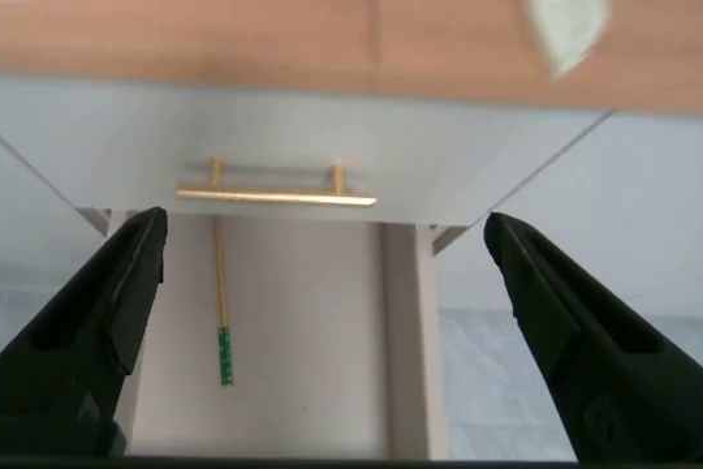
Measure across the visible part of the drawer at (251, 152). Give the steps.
Physical span ≈ 38.4 cm
Edge pixels: (3, 139), (536, 168)
Span in the image = √((536 − 3)² + (168 − 139)²) = 534 px
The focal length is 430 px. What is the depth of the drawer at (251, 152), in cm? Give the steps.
Depth = focal length × physical span ÷ span in the image = 430 × 38.4 ÷ 534 = 30.9 cm
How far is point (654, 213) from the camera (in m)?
0.41
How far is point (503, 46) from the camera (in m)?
0.23
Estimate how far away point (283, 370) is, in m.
0.56
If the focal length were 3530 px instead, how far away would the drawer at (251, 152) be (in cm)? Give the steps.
Depth = focal length × physical span ÷ span in the image = 3530 × 38.4 ÷ 534 = 253.8 cm
